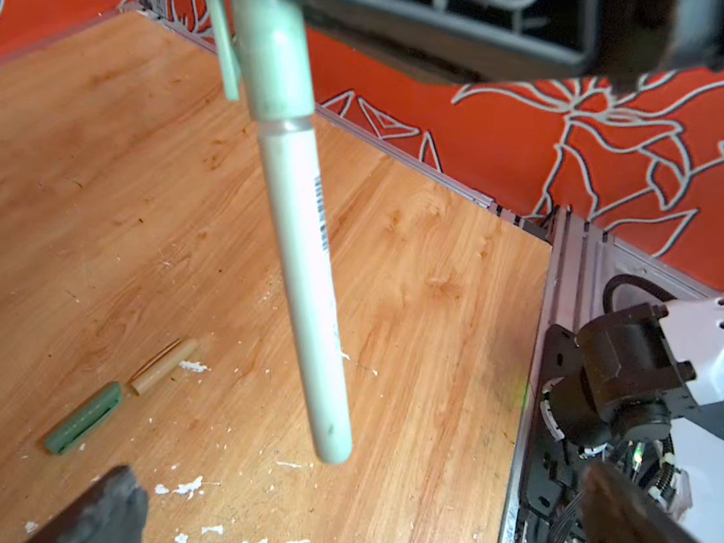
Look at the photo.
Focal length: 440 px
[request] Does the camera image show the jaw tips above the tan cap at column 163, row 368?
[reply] No.
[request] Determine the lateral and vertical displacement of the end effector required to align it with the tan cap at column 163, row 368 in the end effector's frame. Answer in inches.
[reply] To center the tan cap at column 163, row 368 on the tool axis, the gripper moves 6.2 inches left and 6.6 inches down.
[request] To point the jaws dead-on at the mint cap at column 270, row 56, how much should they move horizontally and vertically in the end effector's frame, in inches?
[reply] Aligning the claw with the mint cap at column 270, row 56 in the gripper frame takes 0.6 inches left and 3.1 inches up.
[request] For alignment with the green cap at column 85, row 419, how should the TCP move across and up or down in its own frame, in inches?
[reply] The alignment correction needed for the green cap at column 85, row 419 in the tool frame is 8.0 inches left and 7.0 inches down.
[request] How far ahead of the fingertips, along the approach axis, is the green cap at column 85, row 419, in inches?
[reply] Roughly 6.9 inches.
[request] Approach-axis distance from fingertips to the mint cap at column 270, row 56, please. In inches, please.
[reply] 1.1 inches.
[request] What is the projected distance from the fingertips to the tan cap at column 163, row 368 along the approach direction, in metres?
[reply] About 0.218 metres along the axis.
